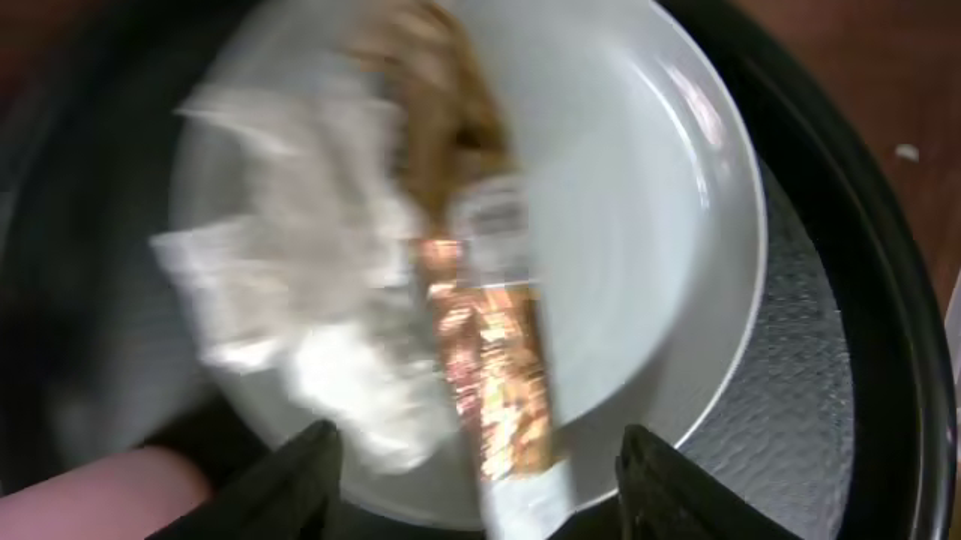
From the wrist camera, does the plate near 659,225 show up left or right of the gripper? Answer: Hmm, right.
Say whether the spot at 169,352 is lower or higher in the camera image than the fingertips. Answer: In the camera image, the spot at 169,352 appears higher than the fingertips.
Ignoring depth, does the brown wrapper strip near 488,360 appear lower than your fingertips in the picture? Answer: Nope.
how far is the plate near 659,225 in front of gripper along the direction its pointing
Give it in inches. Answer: The plate near 659,225 is 3.5 inches ahead.
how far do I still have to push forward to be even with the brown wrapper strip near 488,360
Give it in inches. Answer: Close to 2.1 inches.
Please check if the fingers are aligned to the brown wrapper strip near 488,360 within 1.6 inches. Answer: Yep.
